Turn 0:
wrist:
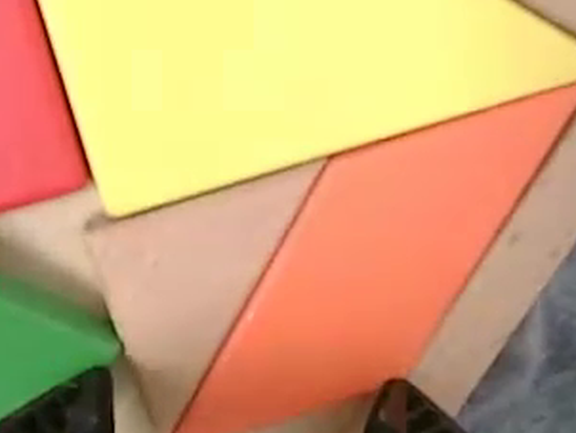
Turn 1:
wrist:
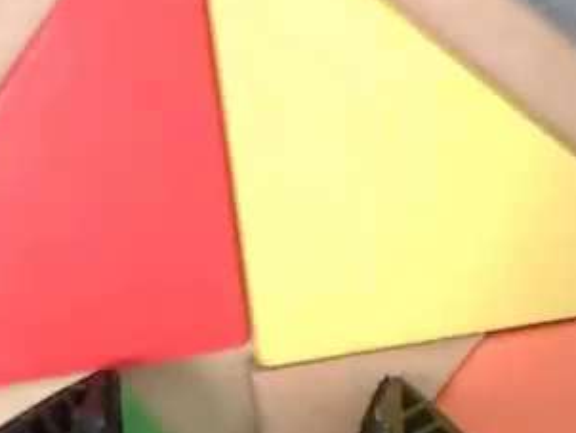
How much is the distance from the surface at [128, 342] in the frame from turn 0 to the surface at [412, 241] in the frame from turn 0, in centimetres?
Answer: 4.2
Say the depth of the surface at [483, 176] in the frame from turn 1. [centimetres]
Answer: 12.4
